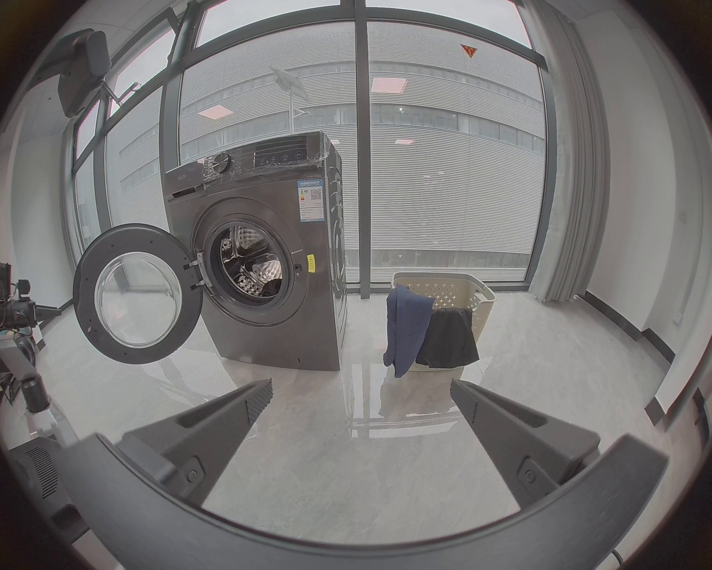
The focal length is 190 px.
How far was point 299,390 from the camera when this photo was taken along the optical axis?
673 millimetres

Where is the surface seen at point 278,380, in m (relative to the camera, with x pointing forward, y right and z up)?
(0.711, -0.321, -0.392)

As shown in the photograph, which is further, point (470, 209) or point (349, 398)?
point (470, 209)

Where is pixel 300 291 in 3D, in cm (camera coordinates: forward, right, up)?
(59.2, -17.6, -2.0)

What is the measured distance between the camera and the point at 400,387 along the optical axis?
2.232ft

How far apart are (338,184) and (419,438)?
0.91 meters

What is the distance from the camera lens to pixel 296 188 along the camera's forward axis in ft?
1.49

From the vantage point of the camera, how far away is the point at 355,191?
113.8 cm

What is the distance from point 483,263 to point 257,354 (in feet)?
5.32

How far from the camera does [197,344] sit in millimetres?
857

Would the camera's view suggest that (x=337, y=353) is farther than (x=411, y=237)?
No

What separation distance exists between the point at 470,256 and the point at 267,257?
1.38 m

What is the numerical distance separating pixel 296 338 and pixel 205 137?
1581 millimetres

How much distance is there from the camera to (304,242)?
20.41 inches

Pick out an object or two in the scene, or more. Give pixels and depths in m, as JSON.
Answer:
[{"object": "blue garment", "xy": [406, 327], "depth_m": 0.568}, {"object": "basket", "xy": [453, 293], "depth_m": 0.822}]

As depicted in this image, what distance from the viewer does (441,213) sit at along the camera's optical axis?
1.21 meters

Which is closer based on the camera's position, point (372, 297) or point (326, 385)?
point (326, 385)

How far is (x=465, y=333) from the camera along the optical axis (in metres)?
0.58
